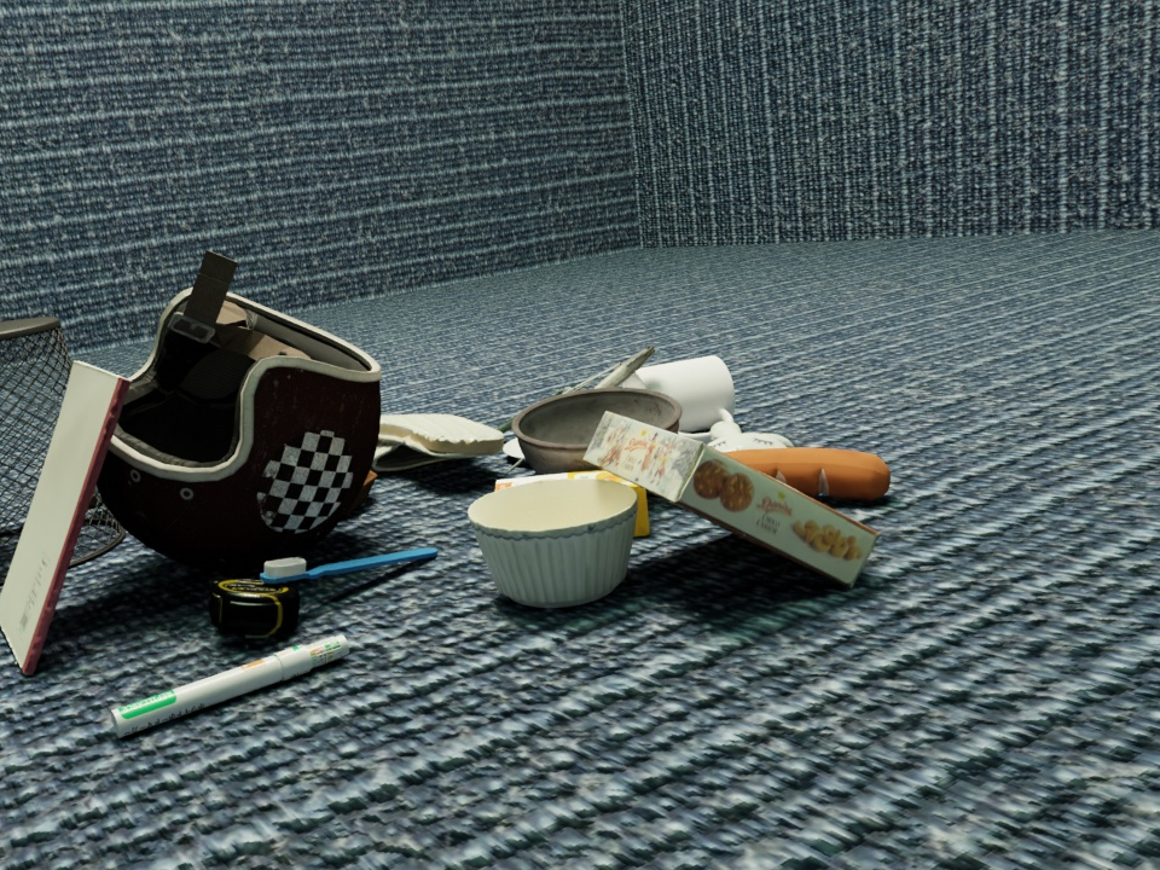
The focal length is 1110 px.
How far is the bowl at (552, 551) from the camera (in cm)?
75.6
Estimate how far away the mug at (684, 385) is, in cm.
112.0
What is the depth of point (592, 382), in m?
1.081
